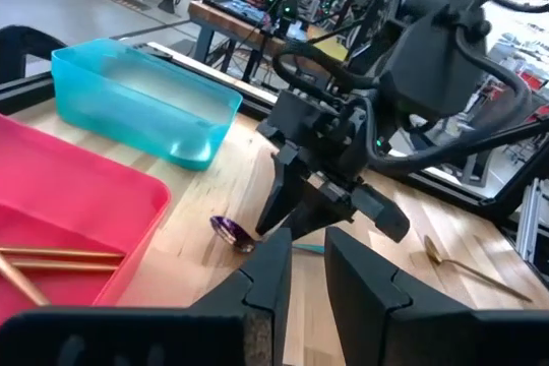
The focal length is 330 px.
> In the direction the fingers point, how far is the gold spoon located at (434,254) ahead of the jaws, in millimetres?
I'd say 279 millimetres.
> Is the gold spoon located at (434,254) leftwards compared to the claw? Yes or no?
No.
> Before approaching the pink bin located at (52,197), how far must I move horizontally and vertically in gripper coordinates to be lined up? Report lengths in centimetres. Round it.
It's 18 centimetres to the left and 3 centimetres down in the gripper's frame.
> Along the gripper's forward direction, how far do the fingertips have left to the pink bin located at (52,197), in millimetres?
I'd say 124 millimetres.
